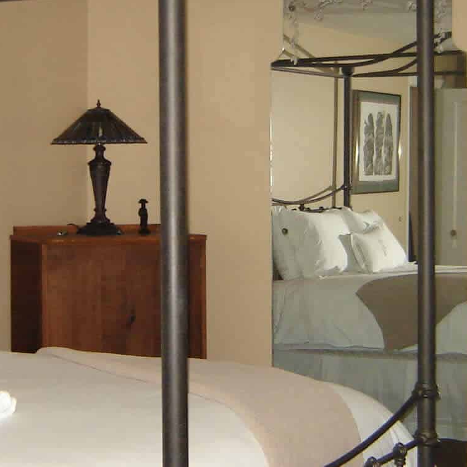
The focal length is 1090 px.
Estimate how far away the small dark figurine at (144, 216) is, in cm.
471.5
